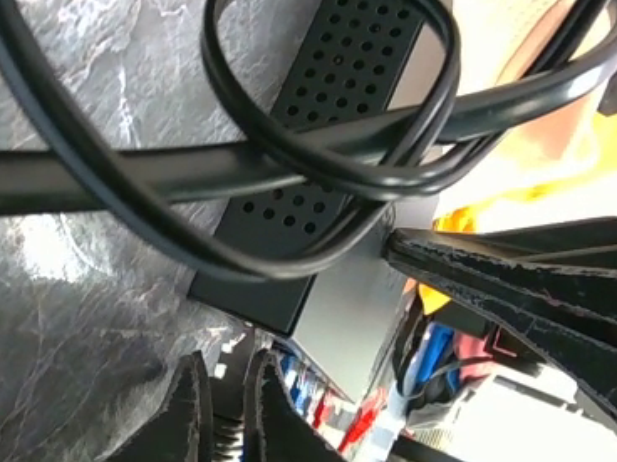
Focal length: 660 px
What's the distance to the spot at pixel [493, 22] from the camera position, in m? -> about 0.284 m
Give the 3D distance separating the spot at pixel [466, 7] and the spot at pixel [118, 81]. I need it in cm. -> about 21.1 cm
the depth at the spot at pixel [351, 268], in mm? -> about 174 mm
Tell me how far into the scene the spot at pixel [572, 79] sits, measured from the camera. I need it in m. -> about 0.085 m
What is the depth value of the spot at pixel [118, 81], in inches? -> about 3.8 in
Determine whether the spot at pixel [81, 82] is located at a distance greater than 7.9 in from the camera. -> no
